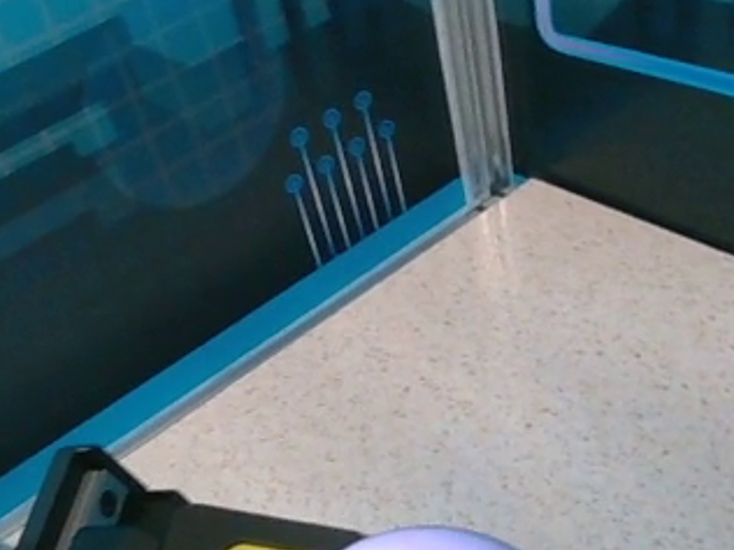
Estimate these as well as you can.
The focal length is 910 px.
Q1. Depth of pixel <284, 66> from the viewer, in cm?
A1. ~77.7 cm

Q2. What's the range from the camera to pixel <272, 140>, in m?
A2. ~0.799 m

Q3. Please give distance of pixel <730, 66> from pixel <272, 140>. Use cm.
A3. ~36.7 cm

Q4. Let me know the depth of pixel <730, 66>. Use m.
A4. ~0.691 m

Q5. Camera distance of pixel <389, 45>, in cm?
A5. ~83.9 cm

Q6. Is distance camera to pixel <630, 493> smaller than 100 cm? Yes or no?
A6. yes

